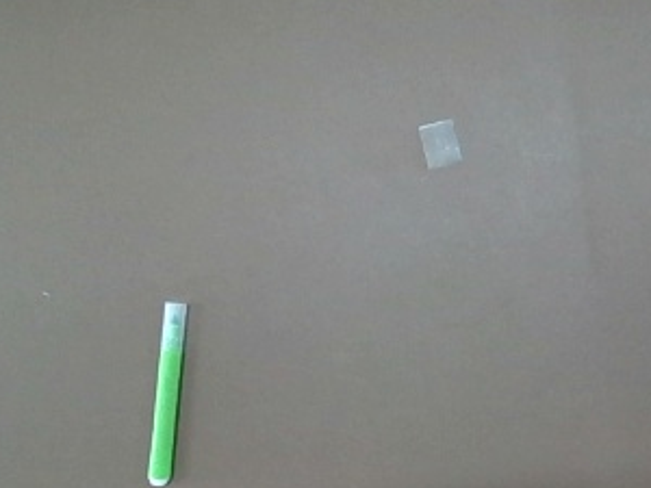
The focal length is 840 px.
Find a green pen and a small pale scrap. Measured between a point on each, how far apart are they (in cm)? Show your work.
Green pen: at (172, 324), depth ≈ 59.7 cm
Small pale scrap: at (439, 135), depth ≈ 57.7 cm
Difference in the image plane ≈ 22.9 cm
Depth difference = 59.7 − 57.7 = 2.0 cm
Straight-line distance = √(difference in the image plane² + depth difference²) = √(22.9² + 2.0²) = 23.0 cm
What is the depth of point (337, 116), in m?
0.582
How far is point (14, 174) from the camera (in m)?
0.602
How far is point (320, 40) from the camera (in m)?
0.579
